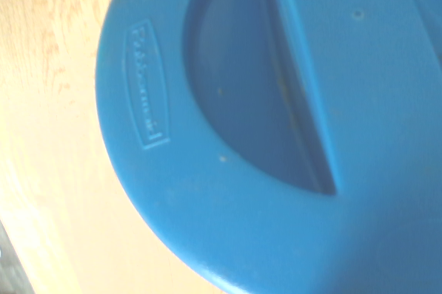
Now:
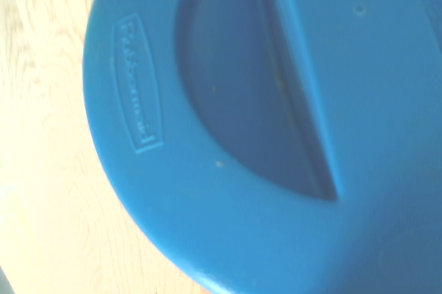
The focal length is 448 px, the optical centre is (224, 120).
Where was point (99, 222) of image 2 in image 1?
[130, 244]
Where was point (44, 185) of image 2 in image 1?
[77, 206]
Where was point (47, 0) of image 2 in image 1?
[81, 23]
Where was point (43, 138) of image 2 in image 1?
[76, 158]
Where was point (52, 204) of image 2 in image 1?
[85, 225]
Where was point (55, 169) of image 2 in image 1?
[88, 190]
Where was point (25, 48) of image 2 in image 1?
[60, 70]
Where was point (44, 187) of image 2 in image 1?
[77, 208]
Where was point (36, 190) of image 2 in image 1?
[70, 211]
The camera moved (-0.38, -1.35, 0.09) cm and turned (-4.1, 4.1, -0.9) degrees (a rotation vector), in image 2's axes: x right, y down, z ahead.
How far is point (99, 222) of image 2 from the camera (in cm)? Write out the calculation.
Same point in image 1: (130, 244)
Lens distortion: small
Corrected for the turn = (130, 244) rotated by (4.1, -4.1, 0.9) degrees = (96, 210)
Parallax in y = 210 − 222 = -12 px
Pixels from centre = 210 − 120 = 90 px
Depth = (focal length × move down − pixels from centre × move ahead) ÷ parallax = (448 × (-1.35) − 90 × 0.09) ÷ (-12) = (-604.8 − 8.1) ÷ (-12) = -612.9 ÷ (-12) = 51.1 cm
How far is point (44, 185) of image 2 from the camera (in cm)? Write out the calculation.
Same point in image 1: (77, 206)
Lens distortion: small
Corrected for the turn = (77, 206) rotated by (4.1, -4.1, 0.9) degrees = (41, 172)
Parallax in y = 172 − 185 = -13 px
Pixels from centre = 172 − 120 = 52 px
Depth = (focal length × move down − pixels from centre × move ahead) ÷ parallax = (448 × (-1.35) − 52 × 0.09) ÷ (-13) = (-604.8 − 4.68) ÷ (-13) = -609.48 ÷ (-13) = 46.9 cm
